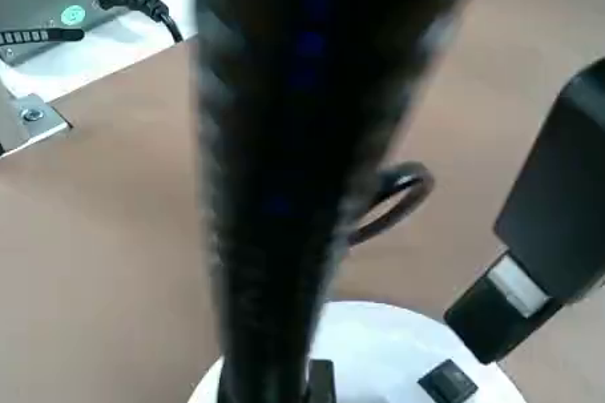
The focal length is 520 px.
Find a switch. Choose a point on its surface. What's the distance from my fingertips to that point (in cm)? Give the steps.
Where the fingertips would meet: pixel (300, 387), depth ≈ 15.6 cm
Switch: pixel (447, 386), depth ≈ 19.9 cm
Forward = object depth - fingertip depth = 19.9 - 15.6 = 4.3 cm
Right of the fingertips ≈ 5.4 cm
Down from the fingertips ≈ 1.4 cm
Distance = sqrt(forward^2 + right^2 + down^2) = sqrt(4.3^2 + 5.4^2 + 1.4^2) = 7.0 cm
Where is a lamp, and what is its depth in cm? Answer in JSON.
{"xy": [364, 353], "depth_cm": 20.8}
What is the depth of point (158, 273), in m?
0.24
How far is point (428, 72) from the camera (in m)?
0.36
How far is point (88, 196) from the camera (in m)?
0.27
